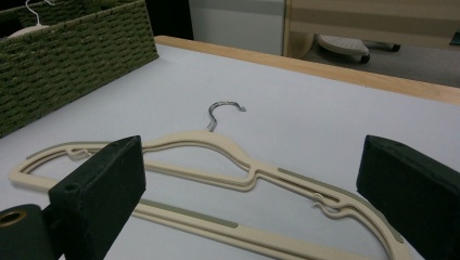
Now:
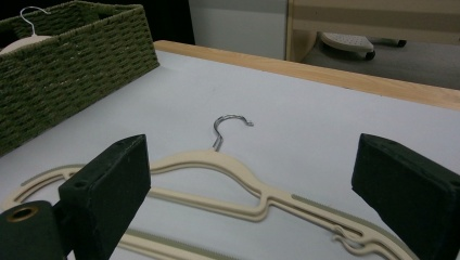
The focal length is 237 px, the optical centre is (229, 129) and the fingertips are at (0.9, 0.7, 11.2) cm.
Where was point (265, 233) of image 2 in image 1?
[252, 200]
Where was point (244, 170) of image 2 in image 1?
[235, 148]
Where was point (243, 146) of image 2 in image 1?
[236, 128]
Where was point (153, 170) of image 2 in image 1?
[150, 148]
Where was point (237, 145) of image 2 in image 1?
[230, 126]
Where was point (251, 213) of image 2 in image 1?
[240, 184]
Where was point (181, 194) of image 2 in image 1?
[176, 167]
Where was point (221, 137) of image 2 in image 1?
[215, 120]
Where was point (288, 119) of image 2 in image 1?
[279, 106]
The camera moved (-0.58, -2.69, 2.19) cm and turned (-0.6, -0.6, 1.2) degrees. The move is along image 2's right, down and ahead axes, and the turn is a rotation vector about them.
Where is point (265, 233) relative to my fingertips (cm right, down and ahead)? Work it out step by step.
Same point in image 1: (252, 200)
Lens distortion: small
Without the rotation = (252, 200) rotated by (0.6, 0.6, -1.2) degrees = (256, 197)
Parallax in y = 197 - 233 = -36 px
Pixels from centre = 197 - 129 = 68 px
Depth = (focal length * move down - pixels from centre * move ahead) / parallax = (237 * (-2.69) - 68 * 2.19) / (-36) = (-637.53 - 148.92) / (-36) = -786.45 / (-36) = 21.8 cm
Right of the camera = (x - centre x) * depth / focal length = (265 - 229) * 21.8 / 237 = 3.3 cm
Down from the camera = (y - centre y) * depth / focal length = (233 - 129) * 21.8 / 237 = 9.6 cm
From the fingertips = (right, down, depth) - fingertips = (3.3, 9.6, 21.8) - (0.9, 0.7, 11.2) = (2.4, 8.9, 10.6) cm
Between the fingers? no
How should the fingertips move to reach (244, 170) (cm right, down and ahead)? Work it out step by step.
Same point in image 1: (235, 148)
Lens distortion: small
Without the rotation = (235, 148) rotated by (0.6, 0.6, -1.2) degrees = (238, 145)
Parallax in y = 145 - 170 = -25 px
Pixels from centre = 145 - 129 = 16 px
Depth = (focal length * move down - pixels from centre * move ahead) / parallax = (237 * (-2.69) - 16 * 2.19) / (-25) = (-637.53 - 35.04) / (-25) = -672.57 / (-25) = 26.9 cm
Right of the camera = (x - centre x) * depth / focal length = (244 - 229) * 26.9 / 237 = 1.7 cm
Down from the camera = (y - centre y) * depth / focal length = (170 - 129) * 26.9 / 237 = 4.7 cm
From the fingertips = (right, down, depth) - fingertips = (1.7, 4.7, 26.9) - (0.9, 0.7, 11.2) = (0.8, 4.0, 15.7) cm
Between the fingers? no
